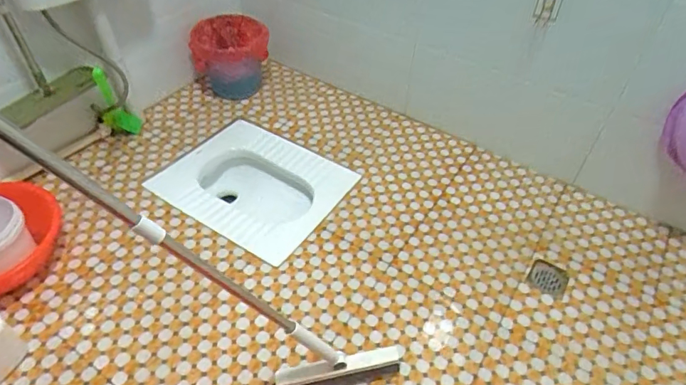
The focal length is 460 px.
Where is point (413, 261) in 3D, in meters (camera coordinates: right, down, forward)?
(0.187, 0.182, 1.197)

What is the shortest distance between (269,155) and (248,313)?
0.565 m

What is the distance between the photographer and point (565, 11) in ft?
3.785

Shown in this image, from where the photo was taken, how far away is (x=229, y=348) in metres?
1.008

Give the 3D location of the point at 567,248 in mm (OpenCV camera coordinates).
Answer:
(611, 153, 1234)

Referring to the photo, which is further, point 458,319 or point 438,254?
point 438,254

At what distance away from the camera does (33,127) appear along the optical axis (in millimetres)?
1360

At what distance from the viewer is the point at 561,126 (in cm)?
146.3

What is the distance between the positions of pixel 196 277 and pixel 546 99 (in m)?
1.206

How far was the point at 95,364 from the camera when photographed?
0.968 m

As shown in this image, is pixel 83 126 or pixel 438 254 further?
pixel 83 126

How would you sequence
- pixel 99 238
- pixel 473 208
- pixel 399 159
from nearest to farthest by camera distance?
pixel 99 238, pixel 473 208, pixel 399 159

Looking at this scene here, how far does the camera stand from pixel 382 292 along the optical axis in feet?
3.699

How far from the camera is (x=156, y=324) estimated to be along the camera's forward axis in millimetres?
1033

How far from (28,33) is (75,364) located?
845 millimetres

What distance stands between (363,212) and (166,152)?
0.666 m

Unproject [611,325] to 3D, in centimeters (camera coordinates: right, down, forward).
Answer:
(63.4, 31.4, 106.8)

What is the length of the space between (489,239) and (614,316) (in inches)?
13.42

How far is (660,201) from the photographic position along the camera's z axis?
1304mm

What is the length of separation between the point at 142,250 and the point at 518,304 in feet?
3.133

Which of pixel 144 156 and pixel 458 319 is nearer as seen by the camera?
pixel 458 319

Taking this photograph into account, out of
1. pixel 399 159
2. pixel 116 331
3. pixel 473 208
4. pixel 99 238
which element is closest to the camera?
pixel 116 331

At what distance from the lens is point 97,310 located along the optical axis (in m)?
1.051
